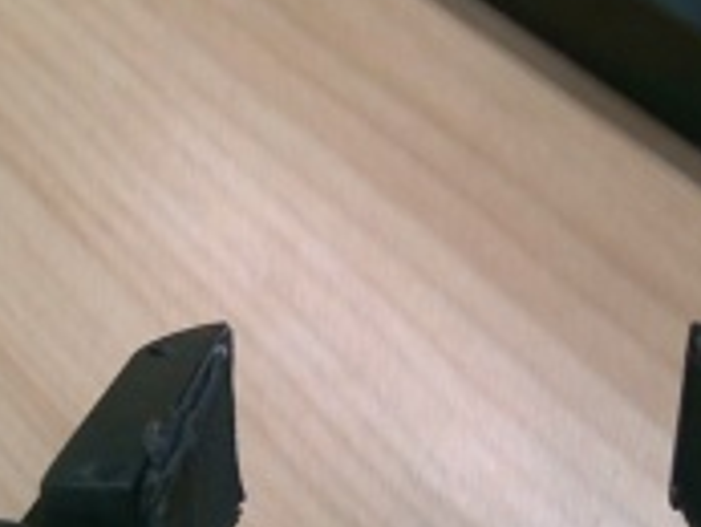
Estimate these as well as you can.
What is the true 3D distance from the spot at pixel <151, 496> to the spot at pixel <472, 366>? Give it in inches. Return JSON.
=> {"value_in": 4.3}
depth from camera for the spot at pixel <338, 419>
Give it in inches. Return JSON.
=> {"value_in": 6.6}
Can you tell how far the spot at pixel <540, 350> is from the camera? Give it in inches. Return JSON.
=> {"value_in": 6.7}
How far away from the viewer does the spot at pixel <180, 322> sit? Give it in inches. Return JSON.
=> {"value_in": 7.1}
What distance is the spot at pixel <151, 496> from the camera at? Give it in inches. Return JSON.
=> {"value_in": 2.7}
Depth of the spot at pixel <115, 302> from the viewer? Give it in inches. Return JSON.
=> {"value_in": 7.2}
